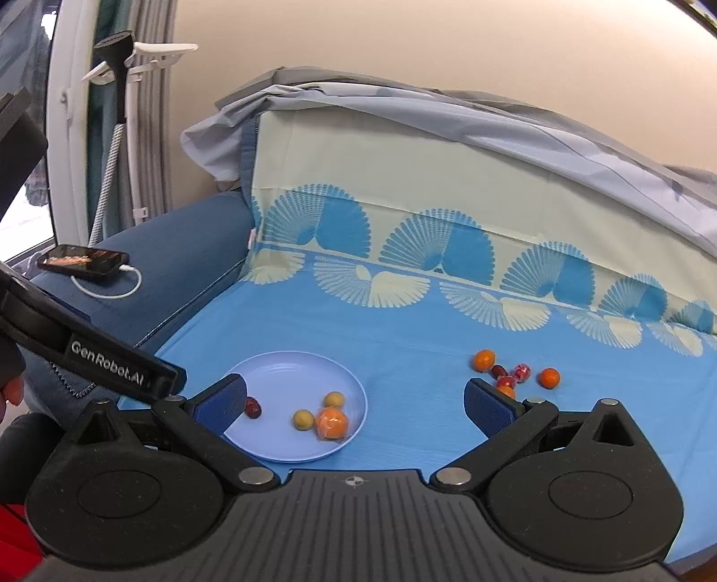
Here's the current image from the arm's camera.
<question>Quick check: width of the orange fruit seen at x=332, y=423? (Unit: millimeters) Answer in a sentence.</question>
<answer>From the image, the width of the orange fruit seen at x=332, y=423 is estimated at 39 mm.</answer>
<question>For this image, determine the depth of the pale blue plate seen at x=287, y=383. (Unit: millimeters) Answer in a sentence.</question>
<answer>The range from the camera to the pale blue plate seen at x=287, y=383 is 464 mm.</answer>
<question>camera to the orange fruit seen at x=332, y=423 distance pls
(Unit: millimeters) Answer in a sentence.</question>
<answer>From the lens, the orange fruit seen at x=332, y=423 is about 378 mm away.</answer>
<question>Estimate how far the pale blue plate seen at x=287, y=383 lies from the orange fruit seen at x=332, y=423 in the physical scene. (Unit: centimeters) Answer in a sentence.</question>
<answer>The vector from the orange fruit seen at x=332, y=423 to the pale blue plate seen at x=287, y=383 has a length of 11.4 cm.</answer>
